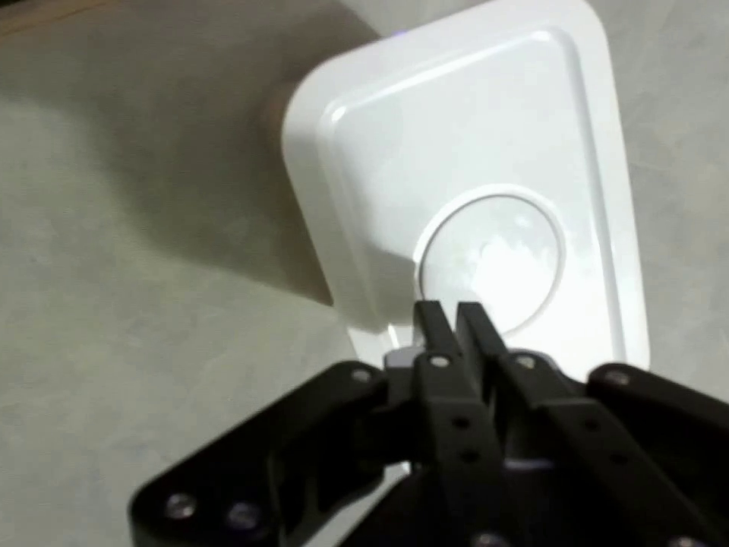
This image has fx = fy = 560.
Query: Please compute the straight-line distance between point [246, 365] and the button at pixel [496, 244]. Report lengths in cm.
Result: roughly 22.0 cm
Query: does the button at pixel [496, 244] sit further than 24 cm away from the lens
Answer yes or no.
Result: no
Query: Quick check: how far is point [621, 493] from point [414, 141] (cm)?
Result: roughly 11.9 cm
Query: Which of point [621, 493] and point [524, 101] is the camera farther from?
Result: point [524, 101]
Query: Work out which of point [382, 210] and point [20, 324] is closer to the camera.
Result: point [382, 210]
